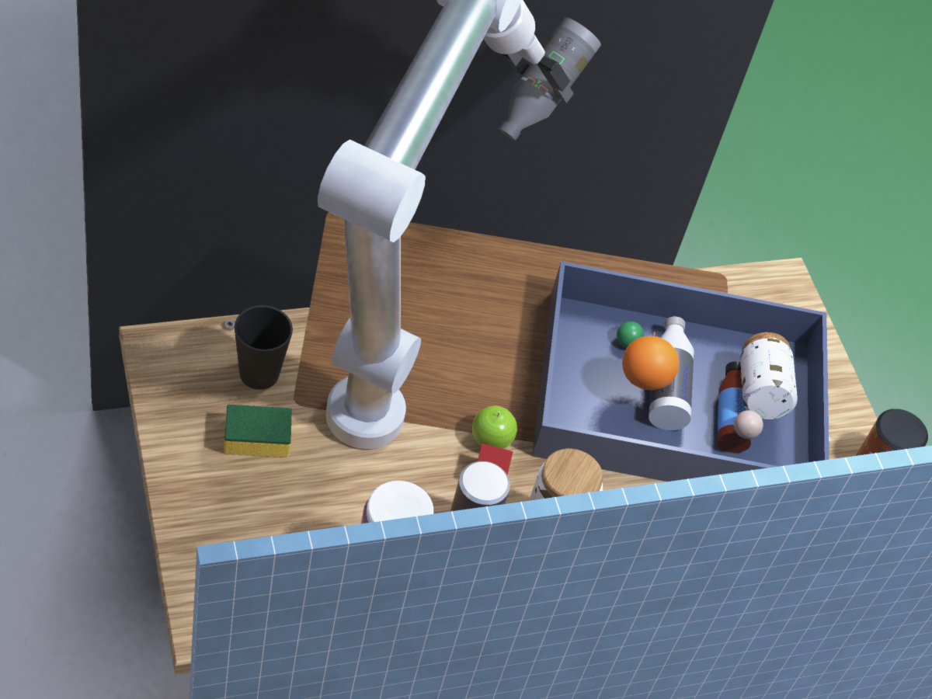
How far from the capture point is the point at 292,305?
3003 millimetres

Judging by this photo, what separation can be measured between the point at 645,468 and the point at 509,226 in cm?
76.0

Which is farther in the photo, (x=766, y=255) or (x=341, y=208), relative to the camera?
(x=766, y=255)

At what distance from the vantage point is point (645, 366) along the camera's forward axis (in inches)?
91.94

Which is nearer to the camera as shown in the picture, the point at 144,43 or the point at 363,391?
the point at 363,391

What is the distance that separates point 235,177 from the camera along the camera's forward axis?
8.866ft

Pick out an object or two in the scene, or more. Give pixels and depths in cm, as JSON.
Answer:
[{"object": "jar", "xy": [768, 376], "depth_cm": 234.2}]

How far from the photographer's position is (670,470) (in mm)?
2337

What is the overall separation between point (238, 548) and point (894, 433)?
1.095m

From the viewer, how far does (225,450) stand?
226.9 centimetres

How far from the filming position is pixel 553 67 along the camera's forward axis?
7.597 feet

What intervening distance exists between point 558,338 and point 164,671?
904 mm

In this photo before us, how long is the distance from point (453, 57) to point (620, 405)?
0.643 metres

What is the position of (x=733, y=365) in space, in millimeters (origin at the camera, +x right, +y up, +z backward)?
(387, -23, -2454)

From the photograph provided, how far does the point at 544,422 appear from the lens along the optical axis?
7.533 feet

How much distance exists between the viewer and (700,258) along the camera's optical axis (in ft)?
11.712

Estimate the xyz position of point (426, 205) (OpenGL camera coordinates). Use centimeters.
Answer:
(-6.7, 24.4, -287.5)
